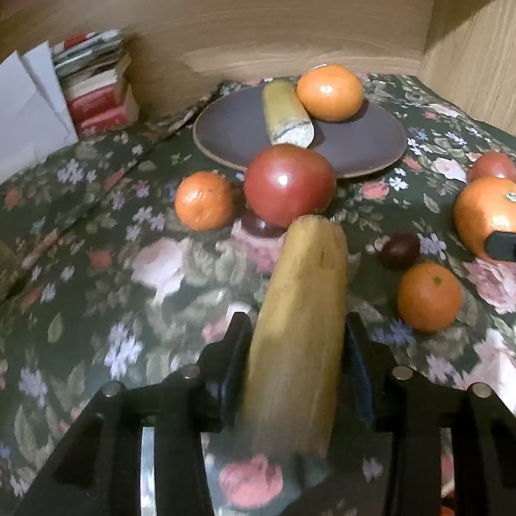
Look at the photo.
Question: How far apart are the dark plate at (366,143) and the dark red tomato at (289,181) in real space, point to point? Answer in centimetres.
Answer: 14.0 centimeters

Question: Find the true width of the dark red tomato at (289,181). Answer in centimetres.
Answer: 4.8 centimeters

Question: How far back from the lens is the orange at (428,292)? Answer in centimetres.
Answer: 11.4 centimeters

